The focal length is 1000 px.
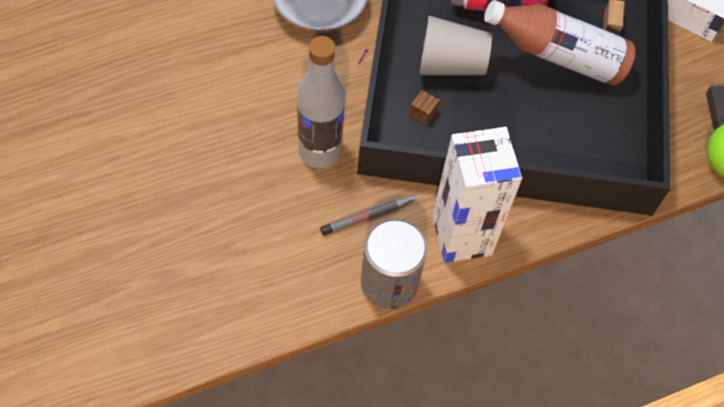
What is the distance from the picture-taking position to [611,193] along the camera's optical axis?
1.306m

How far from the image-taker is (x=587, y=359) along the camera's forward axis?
6.993 ft

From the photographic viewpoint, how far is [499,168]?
1.126 m

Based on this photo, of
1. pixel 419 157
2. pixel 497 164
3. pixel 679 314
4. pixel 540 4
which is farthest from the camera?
pixel 679 314

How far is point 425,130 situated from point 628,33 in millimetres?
354

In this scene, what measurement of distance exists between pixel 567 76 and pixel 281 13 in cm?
41.9

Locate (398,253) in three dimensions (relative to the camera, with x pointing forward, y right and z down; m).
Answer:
(1.178, 0.042, 0.059)

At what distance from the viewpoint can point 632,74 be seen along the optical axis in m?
1.447

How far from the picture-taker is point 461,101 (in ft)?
4.629

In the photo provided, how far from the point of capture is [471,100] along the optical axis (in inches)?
55.61

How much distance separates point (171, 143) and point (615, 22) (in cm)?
65.5

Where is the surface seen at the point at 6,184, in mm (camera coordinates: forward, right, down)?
(1319, -467, -24)

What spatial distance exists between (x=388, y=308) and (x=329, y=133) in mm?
234

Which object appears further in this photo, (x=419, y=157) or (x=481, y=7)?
(x=481, y=7)

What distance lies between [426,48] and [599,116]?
265 millimetres

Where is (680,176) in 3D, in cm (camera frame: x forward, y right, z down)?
(137.4, 43.7, -3.7)

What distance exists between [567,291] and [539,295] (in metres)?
0.065

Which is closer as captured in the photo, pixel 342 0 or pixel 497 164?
pixel 497 164

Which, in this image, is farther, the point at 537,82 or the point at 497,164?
the point at 537,82

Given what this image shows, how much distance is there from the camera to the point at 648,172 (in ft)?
4.477

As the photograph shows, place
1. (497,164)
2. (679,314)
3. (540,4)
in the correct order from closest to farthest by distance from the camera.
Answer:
(497,164) → (540,4) → (679,314)

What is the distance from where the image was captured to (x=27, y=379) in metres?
1.199

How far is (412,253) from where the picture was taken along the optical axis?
117.9 centimetres
